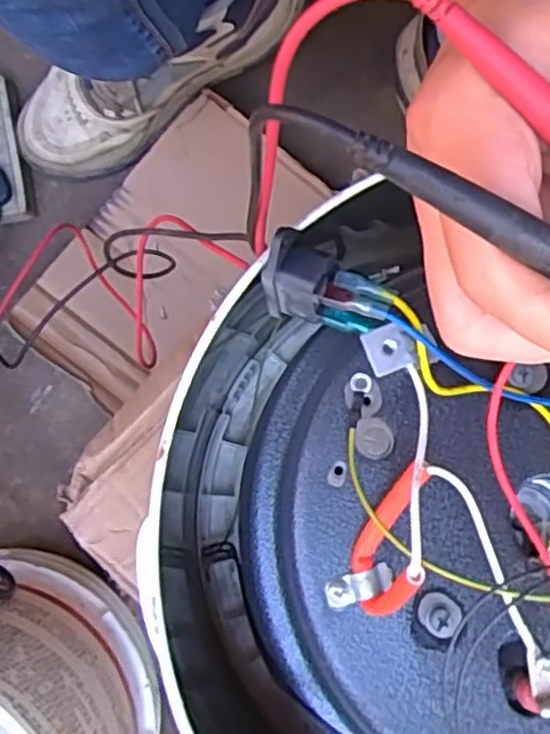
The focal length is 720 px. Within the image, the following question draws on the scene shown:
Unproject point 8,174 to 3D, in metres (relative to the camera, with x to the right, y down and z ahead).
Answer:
(-0.231, -0.168, 0.622)

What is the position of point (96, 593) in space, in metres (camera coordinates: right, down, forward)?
(-0.136, 0.172, 0.586)

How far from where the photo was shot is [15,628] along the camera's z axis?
47.8 cm

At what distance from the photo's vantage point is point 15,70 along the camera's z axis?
2.130 feet

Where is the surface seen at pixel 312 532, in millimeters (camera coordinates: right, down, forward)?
(14, 57, 262)

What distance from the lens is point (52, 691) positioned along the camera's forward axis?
0.45m

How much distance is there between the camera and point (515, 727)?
9.87 inches

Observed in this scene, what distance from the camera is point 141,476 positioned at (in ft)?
1.52

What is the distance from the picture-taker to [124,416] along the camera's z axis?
474mm

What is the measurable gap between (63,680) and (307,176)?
0.41 metres

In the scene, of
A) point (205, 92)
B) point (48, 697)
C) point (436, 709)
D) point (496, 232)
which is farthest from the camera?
point (205, 92)

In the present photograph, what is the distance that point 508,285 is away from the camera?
158 millimetres

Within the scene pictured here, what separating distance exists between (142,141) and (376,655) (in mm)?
487

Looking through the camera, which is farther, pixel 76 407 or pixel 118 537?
pixel 76 407

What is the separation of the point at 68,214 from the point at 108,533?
32.1cm

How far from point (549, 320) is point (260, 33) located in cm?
48.3

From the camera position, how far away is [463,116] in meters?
0.16

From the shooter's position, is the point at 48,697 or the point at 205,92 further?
the point at 205,92

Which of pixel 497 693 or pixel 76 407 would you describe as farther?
pixel 76 407

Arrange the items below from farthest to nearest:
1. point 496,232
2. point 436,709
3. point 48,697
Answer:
point 48,697, point 436,709, point 496,232

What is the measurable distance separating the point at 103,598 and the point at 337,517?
1.246ft

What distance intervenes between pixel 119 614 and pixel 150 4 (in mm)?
444

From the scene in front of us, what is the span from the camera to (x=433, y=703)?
0.25 metres
